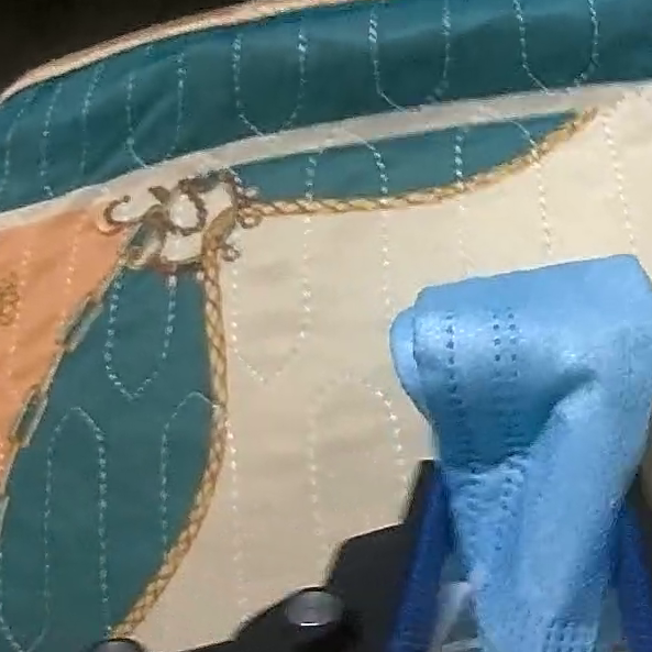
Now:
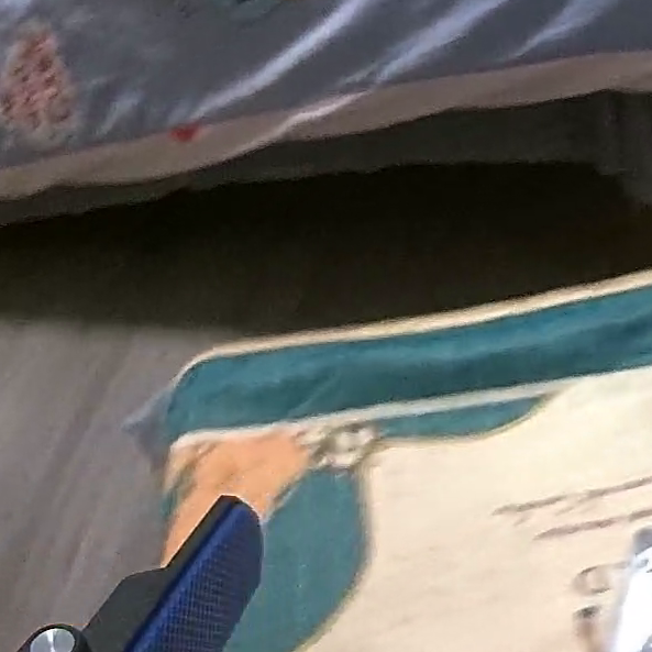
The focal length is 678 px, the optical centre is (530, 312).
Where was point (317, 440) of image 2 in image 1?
[139, 214]
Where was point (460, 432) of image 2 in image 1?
[402, 186]
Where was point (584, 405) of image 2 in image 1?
out of view
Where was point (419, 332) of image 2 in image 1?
[333, 1]
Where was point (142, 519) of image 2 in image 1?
hidden
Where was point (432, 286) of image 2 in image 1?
out of view
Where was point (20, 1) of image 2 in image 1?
out of view
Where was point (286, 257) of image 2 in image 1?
out of view
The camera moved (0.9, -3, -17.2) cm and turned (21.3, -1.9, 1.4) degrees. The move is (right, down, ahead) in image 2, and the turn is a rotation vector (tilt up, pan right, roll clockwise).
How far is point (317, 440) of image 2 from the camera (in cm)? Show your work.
In image 1: (139, 214)
Lens distortion: too large to triangulate
Depth ≈ 33.6 cm
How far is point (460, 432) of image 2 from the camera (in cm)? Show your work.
In image 1: (402, 186)
Lens distortion: small
With the camera's turn undone = (402, 186) rotated by (-21.3, 1.9, -1.4) degrees = (425, 444)
Parallax in x = 425 − 460 = -35 px
Pixels from centre = 425 − 530 = -105 px
Depth = (focal length × move right − pixels from centre × move ahead) ÷ parallax = (678 × 0.9 − (-105) × (-17.2)) ÷ (-35) = (610.2 − 1806) ÷ (-35) = -1195.8 ÷ (-35) = 34.2 cm
